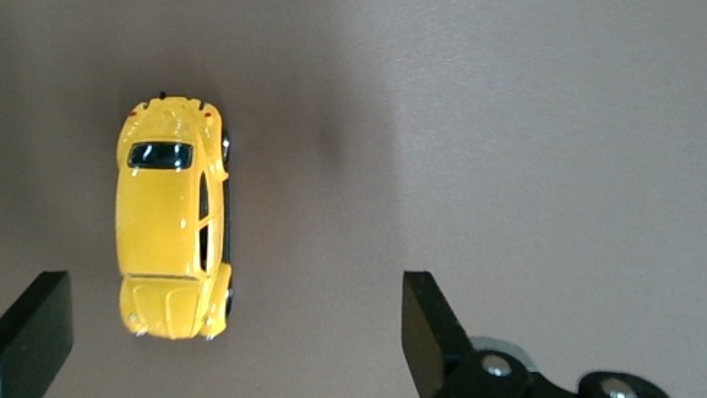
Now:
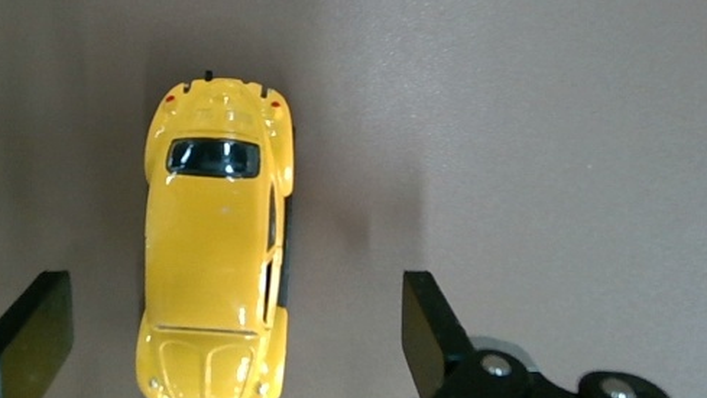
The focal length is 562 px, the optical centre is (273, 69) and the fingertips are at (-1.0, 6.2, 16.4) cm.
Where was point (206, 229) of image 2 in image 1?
[157, 206]
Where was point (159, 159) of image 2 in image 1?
[124, 158]
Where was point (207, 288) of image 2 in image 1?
[161, 248]
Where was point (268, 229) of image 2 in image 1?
[199, 204]
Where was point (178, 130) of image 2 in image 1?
[137, 137]
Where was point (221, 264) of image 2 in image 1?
[170, 230]
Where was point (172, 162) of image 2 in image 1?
[132, 160]
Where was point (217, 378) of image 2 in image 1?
[175, 313]
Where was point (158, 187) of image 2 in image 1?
[123, 178]
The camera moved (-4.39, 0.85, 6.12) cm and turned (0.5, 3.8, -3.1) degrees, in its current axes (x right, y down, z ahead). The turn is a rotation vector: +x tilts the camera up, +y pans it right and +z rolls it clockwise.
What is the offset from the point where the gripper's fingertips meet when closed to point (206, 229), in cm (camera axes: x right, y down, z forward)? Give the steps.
Same point in image 1: (157, 206)
Lens distortion: small
Without the rotation = (157, 206) rotated by (-0.5, -3.8, 3.1) degrees = (110, 206)
Shift in x = 110 - 206 = -96 px
Pixels from centre = 110 - 273 = -163 px
Depth = (focal length * move right - pixels from centre * move ahead) / shift = (562 * (-4.39) - (-163) * 6.12) / (-96) = (-2467.18 - (-997.56)) / (-96) = -1469.62 / (-96) = 15.3 cm
Right of the camera = (x - centre x) * depth / focal length = (206 - 273) * 15.3 / 562 = -1.8 cm
Down from the camera = (y - centre y) * depth / focal length = (229 - 69) * 15.3 / 562 = 4.4 cm
From the fingertips = (right, down, depth) - fingertips = (-1.8, 4.4, 15.3) - (-1.0, 6.2, 16.4) = (-0.8, -1.8, -1.1) cm
Between the fingers? no
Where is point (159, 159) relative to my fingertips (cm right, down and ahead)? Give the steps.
Same point in image 1: (124, 158)
Lens distortion: small
Without the rotation = (124, 158) rotated by (-0.5, -3.8, 3.1) degrees = (78, 156)
Shift in x = 78 - 159 = -81 px
Pixels from centre = 78 - 273 = -195 px
Depth = (focal length * move right - pixels from centre * move ahead) / shift = (562 * (-4.39) - (-195) * 6.12) / (-81) = (-2467.18 - (-1193.4)) / (-81) = -1273.78 / (-81) = 15.7 cm
Right of the camera = (x - centre x) * depth / focal length = (159 - 273) * 15.7 / 562 = -3.2 cm
Down from the camera = (y - centre y) * depth / focal length = (159 - 69) * 15.7 / 562 = 2.5 cm
From the fingertips = (right, down, depth) - fingertips = (-3.2, 2.5, 15.7) - (-1.0, 6.2, 16.4) = (-2.2, -3.7, -0.7) cm
Between the fingers? no
